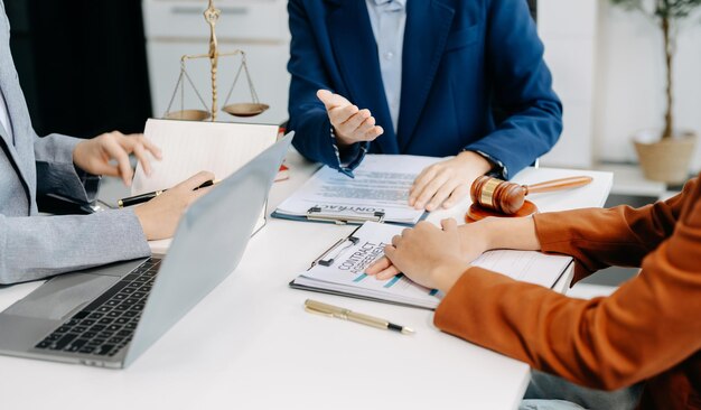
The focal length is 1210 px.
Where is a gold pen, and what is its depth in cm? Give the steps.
Position in the image: (353, 316)
Opposite edges: (305, 304), (413, 332)
Apparent span = sqrt((413 - 305)^2 + (332 - 304)^2) = 112 px
Actual span: about 11.6 cm
Depth = focal length * actual span / apparent span = 1210 * 11.6 / 112 = 125.3 cm
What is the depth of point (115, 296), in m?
1.291
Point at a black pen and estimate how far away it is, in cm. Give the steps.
Position in the image: (153, 195)
Opposite edges: (117, 204), (218, 180)
Apparent span = sqrt((218 - 117)^2 + (204 - 180)^2) = 104 px
Actual span: about 12.9 cm
Depth = focal length * actual span / apparent span = 1210 * 12.9 / 104 = 150.1 cm
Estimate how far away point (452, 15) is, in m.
1.847
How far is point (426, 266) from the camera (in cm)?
129.1
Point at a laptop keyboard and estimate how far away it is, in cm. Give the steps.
Position in the image: (106, 316)
Opposite edges: (48, 350), (160, 260)
Apparent span = sqrt((160 - 48)^2 + (350 - 260)^2) = 144 px
Actual span: about 14.6 cm
Depth = focal length * actual span / apparent span = 1210 * 14.6 / 144 = 122.7 cm
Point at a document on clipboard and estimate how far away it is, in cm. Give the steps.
Position in the image: (400, 287)
Opposite edges: (290, 282), (568, 267)
Apparent span = sqrt((568 - 290)^2 + (282 - 267)^2) = 278 px
Actual span: about 30.7 cm
Depth = focal length * actual span / apparent span = 1210 * 30.7 / 278 = 133.6 cm
